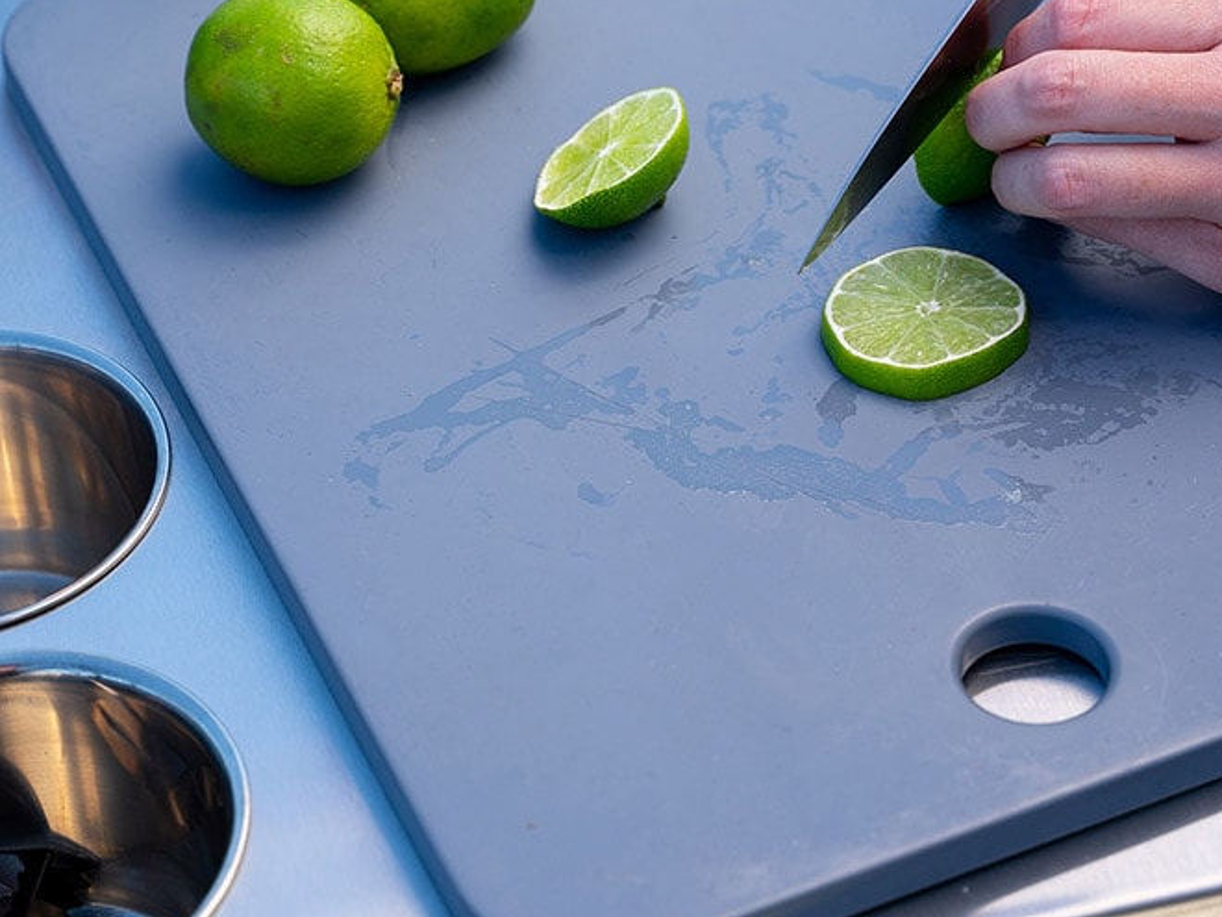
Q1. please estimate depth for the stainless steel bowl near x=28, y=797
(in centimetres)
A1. about 70.3 cm

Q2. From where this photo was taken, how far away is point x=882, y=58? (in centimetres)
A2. about 80.1 cm

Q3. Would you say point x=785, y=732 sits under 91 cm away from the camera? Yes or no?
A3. yes

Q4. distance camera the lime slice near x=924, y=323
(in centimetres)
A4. about 72.4 cm

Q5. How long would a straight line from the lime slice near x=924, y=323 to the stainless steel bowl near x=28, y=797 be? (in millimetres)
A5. about 212 mm

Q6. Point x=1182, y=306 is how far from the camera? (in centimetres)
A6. about 74.0 cm

